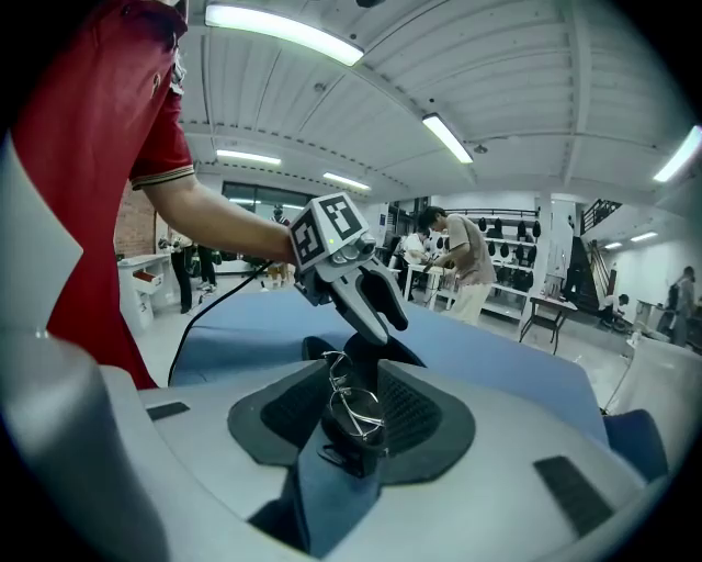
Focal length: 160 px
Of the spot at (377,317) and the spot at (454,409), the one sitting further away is the spot at (377,317).
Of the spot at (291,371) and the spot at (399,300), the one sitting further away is the spot at (399,300).
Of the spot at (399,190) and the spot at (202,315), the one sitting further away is the spot at (399,190).
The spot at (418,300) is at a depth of 325 cm.
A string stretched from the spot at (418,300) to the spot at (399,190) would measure 316 cm.
